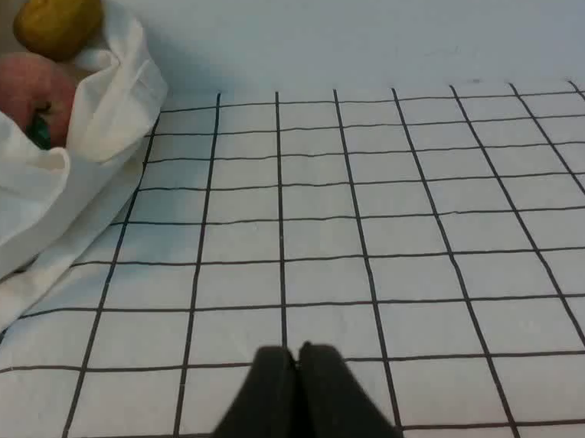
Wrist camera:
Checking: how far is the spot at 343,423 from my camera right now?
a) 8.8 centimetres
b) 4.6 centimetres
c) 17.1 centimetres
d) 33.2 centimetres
a
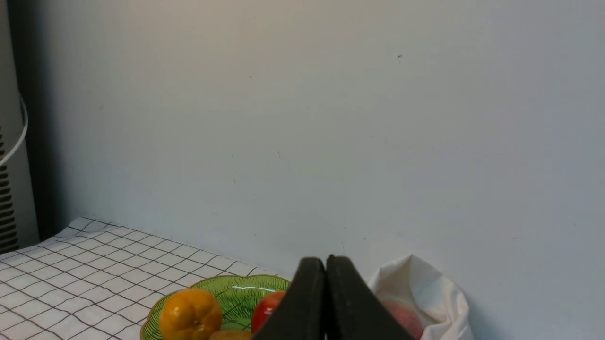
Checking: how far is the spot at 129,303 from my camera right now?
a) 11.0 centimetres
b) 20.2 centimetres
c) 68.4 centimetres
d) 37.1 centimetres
c
